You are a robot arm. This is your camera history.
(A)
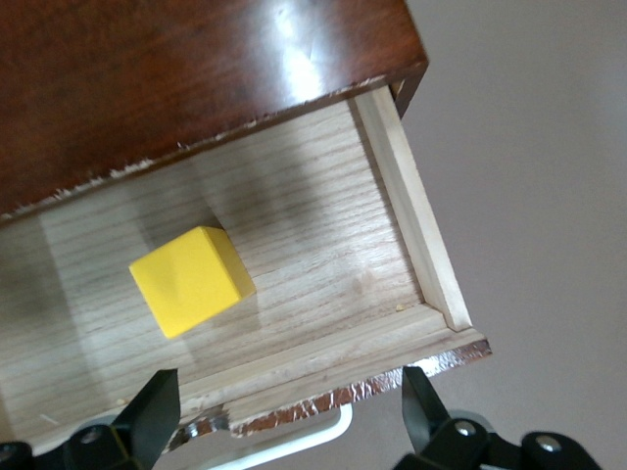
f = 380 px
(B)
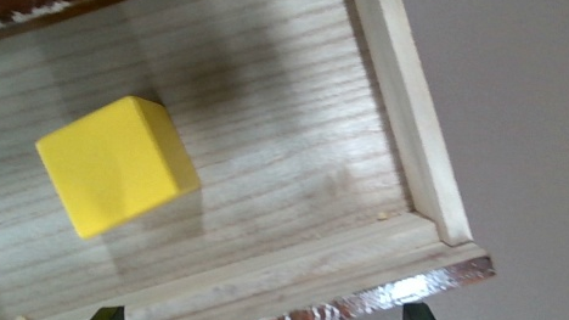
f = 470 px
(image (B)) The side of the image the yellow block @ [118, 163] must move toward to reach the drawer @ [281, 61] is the right.
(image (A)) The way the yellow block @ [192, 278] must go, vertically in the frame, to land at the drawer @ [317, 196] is up.
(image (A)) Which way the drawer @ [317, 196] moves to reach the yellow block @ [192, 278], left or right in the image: left.
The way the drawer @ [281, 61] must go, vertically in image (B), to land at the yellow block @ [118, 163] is down.
